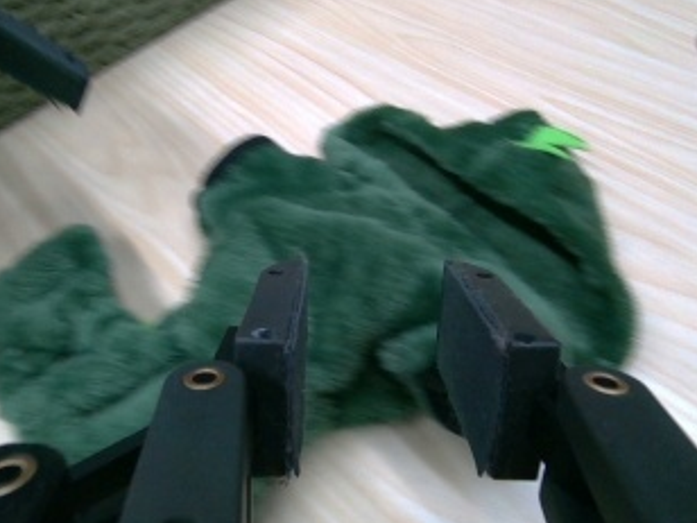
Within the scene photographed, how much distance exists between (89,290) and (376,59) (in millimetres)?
203

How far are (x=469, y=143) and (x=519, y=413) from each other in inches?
5.60

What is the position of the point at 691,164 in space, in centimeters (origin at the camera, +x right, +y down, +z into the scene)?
(15.3, -4.4, 22.6)

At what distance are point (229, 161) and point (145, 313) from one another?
7.7 cm

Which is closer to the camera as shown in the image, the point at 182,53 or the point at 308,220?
the point at 308,220

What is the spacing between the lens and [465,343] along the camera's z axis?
0.089m

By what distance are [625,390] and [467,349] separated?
0.025 metres

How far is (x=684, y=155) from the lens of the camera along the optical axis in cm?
22.9

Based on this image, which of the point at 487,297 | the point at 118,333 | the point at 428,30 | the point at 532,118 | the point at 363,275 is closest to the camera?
the point at 487,297

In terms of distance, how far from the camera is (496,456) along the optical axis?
0.254 feet

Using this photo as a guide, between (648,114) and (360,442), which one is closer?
(360,442)

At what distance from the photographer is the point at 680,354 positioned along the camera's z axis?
0.599 feet

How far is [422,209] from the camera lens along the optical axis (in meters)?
0.185

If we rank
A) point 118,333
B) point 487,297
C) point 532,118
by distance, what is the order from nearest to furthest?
point 487,297 < point 118,333 < point 532,118

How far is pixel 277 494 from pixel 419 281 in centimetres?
9.1

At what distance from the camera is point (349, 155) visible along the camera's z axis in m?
0.210

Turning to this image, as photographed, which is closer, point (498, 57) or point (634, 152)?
point (634, 152)

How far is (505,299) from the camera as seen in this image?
0.087 metres

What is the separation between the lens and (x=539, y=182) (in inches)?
7.19

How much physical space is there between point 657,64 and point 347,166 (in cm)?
18.2

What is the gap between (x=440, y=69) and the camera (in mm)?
280

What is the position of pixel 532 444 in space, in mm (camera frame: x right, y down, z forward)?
(28, 28, 76)

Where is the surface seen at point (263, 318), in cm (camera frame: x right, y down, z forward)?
(-1.3, 0.9, 7.6)
